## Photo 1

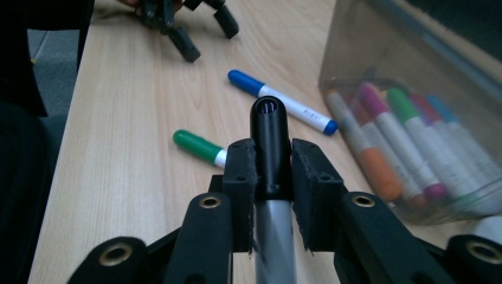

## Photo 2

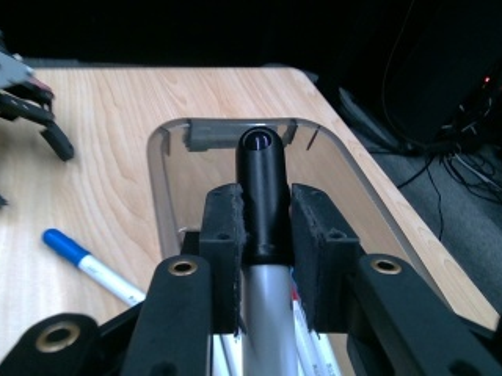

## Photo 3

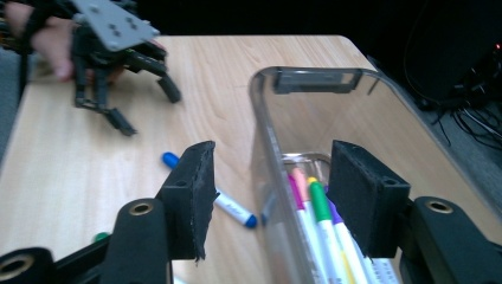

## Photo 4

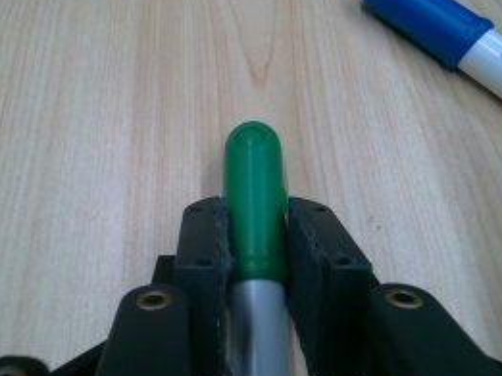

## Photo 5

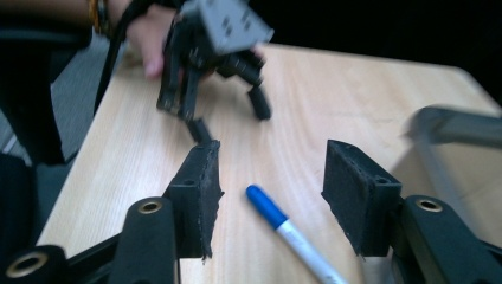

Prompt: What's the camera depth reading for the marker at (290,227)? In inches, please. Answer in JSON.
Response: {"result_in": 8.8}

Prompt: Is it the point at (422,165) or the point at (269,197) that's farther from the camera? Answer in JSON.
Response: {"result": "point at (269,197)"}

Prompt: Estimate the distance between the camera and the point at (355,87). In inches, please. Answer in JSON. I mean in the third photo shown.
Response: {"result_in": 11.2}

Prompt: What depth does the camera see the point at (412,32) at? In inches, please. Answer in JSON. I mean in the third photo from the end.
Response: {"result_in": 52.0}

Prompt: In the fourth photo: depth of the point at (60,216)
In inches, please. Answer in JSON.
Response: {"result_in": 4.5}

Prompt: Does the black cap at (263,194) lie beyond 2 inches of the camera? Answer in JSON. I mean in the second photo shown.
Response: {"result": true}

